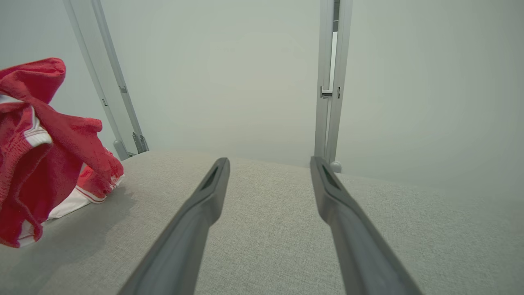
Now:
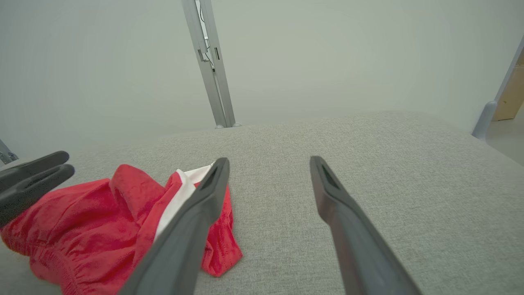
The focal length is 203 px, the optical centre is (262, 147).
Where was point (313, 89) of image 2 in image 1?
[442, 150]
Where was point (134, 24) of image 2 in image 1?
[269, 57]
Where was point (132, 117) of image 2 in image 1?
[240, 133]
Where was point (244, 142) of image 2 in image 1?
[370, 206]
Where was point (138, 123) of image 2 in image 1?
[243, 139]
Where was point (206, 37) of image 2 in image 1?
[332, 78]
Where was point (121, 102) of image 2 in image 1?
[236, 119]
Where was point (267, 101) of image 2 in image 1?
[379, 150]
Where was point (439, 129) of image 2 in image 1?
out of view
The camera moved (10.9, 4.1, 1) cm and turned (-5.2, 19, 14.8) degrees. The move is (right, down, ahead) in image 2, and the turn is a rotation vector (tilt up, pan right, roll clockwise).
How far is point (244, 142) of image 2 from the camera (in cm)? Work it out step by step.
In image 1: (370, 206)
Lens distortion: small
Without the rotation = (370, 206) rotated by (5.2, -19, -14.8) degrees = (301, 163)
Disparity in x = 301 - 244 = 57 px
Pixels from centre = 301 - 262 = 39 px
Depth = (focal length * move right - pixels from centre * move ahead) / disparity = (203 * 10.9 - 39 * 1) / 57 = (2212.7 - 39) / 57 = 2173.7 / 57 = 38.1 cm
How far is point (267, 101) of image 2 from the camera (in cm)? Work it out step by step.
In image 1: (379, 150)
Lens distortion: small
Without the rotation = (379, 150) rotated by (5.2, -19, -14.8) degrees = (298, 114)
Disparity in x = 298 - 267 = 31 px
Pixels from centre = 298 - 262 = 36 px
Depth = (focal length * move right - pixels from centre * move ahead) / disparity = (203 * 10.9 - 36 * 1) / 31 = (2212.7 - 36) / 31 = 2176.7 / 31 = 70.2 cm
